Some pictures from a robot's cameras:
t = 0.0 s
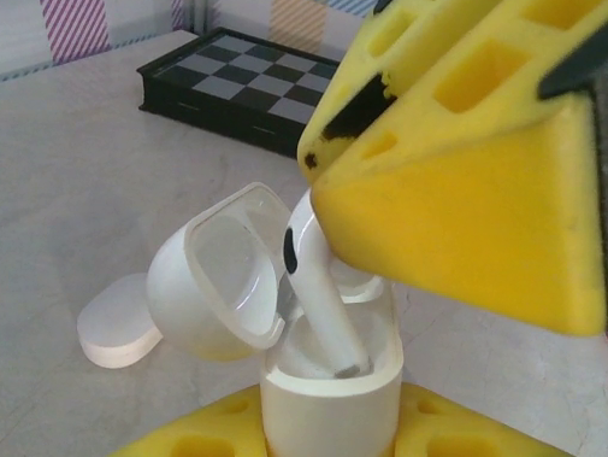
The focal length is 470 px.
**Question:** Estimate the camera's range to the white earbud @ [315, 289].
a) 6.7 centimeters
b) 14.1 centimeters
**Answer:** a

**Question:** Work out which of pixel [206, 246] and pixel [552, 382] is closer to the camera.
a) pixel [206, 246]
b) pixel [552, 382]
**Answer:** a

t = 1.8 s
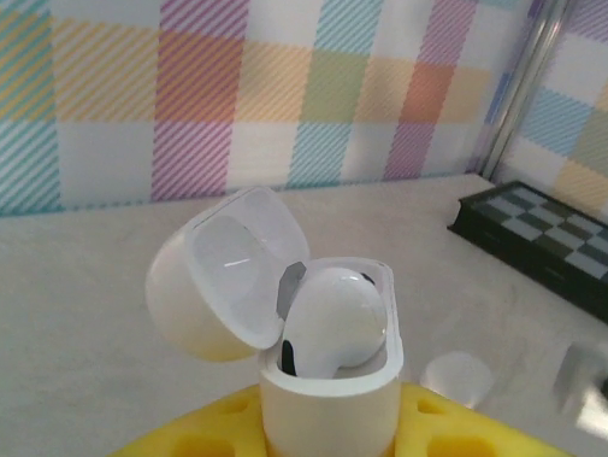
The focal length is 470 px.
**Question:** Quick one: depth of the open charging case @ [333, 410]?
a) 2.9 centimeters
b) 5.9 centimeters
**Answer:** b

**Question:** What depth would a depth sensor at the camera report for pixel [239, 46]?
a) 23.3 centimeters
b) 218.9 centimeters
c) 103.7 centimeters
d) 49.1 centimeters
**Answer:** d

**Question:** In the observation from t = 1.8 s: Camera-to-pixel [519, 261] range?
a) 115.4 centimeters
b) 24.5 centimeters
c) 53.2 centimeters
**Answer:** c

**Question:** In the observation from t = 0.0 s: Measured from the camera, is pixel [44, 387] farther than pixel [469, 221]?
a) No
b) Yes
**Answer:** b

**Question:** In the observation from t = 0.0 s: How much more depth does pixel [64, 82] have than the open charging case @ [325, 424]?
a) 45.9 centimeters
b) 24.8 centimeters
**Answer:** a

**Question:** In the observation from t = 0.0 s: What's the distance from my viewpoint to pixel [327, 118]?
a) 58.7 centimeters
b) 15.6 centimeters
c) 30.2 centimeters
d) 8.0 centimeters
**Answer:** d

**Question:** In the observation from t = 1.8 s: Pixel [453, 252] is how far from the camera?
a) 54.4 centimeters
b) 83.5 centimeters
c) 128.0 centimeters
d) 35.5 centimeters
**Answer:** a

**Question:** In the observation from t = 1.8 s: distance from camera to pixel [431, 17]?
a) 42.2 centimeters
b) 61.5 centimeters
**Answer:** b

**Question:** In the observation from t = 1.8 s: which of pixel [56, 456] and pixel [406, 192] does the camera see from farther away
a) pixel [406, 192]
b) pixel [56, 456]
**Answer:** a

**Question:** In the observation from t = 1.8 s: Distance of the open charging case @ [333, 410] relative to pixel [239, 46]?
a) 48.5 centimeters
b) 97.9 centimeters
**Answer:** a

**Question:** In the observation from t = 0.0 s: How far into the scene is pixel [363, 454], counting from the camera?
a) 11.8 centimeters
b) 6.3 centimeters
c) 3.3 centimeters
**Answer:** b

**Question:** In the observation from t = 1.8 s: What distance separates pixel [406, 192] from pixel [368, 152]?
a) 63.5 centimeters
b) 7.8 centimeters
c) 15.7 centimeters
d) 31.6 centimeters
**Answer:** b

